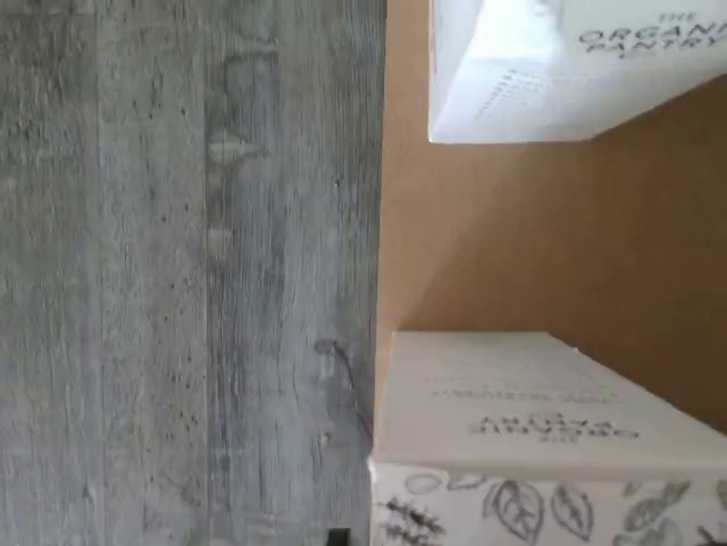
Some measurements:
Please report the distance between the lens and the spot at pixel [111, 212]. (in centimetres)
36
Could you estimate how far the spot at pixel [50, 251] is from the camera, in centimetres?
36
Measure how much further back the spot at pixel [339, 254] is relative to the leaf-patterned carton at [535, 425]. (in centimetres)
23
Kindly provide the distance between the leaf-patterned carton at [535, 425] and the spot at pixel [339, 254]. (in centimetres)
24
Is the spot at pixel [492, 471] less than 30 centimeters away from where the picture was taken?
yes
How do the spot at pixel [543, 31] and the spot at pixel [134, 137] compare, which is closer to the camera?
spot at pixel [543, 31]
